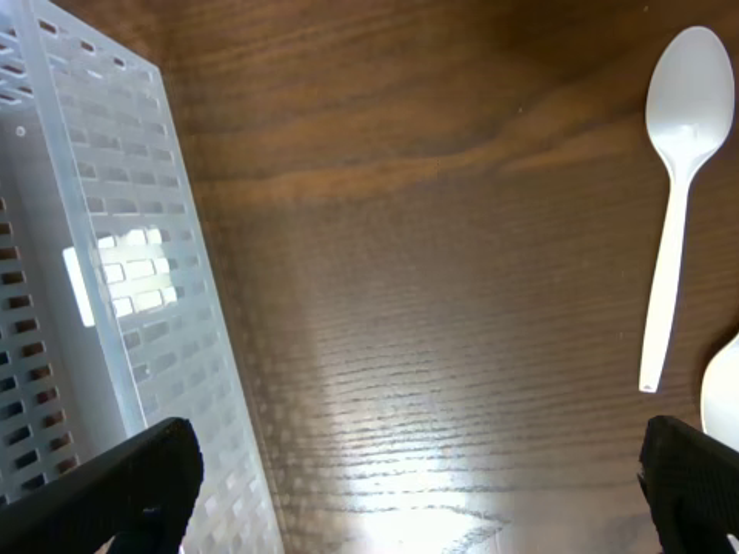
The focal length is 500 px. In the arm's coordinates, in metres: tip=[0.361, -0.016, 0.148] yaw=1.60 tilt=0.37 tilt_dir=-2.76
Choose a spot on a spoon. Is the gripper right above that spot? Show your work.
Spoon: at (690, 90)
Spot straight below the gripper: (455, 318)
Gap right in the picture ≈ 0.105 m
Gap up in the picture ≈ 0.107 m
Picture right, in the arm's axes = (cos(yaw), sin(yaw)) = (cos(1.60), sin(1.60)) = (-0.029, 1.000)
Picture up, in the arm's axes = (-sin(yaw), cos(yaw)) = (-1.000, -0.029)
Move = gap right × picture right + gap up × picture up = 0.105 × (-0.029, 1.000) + 0.107 × (-1.000, -0.029) = (-0.110, 0.102) m
Target = tip + move = (0.361, -0.016) + (-0.110, 0.102) = (0.251, 0.086) m
Distance to move = √((-0.110)² + 0.102²) = 0.150 m
Lined up (within 0.02 m)? 0.150 ≥ 0.02, so no
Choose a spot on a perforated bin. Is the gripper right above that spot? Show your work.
Perforated bin: at (79, 347)
Spot straight below the gripper: (455, 318)
Gap right in the picture ≈ -0.213 m
Gap up in the picture ≈ -0.023 m
Picture right, in the arm's axes = (cos(yaw), sin(yaw)) = (cos(1.60), sin(1.60)) = (-0.029, 1.000)
Picture up, in the arm's axes = (-sin(yaw), cos(yaw)) = (-1.000, -0.029)
Move = gap right × picture right + gap up × picture up = -0.213 × (-0.029, 1.000) + (-0.023) × (-1.000, -0.029) = (0.029, -0.212) m
Target = tip + move = (0.361, -0.016) + (0.029, -0.212) = (0.390, -0.228) m
Distance to move = √(0.029² + (-0.212)²) = 0.214 m
Lined up (within 0.02 m)? 0.214 ≥ 0.02, so no
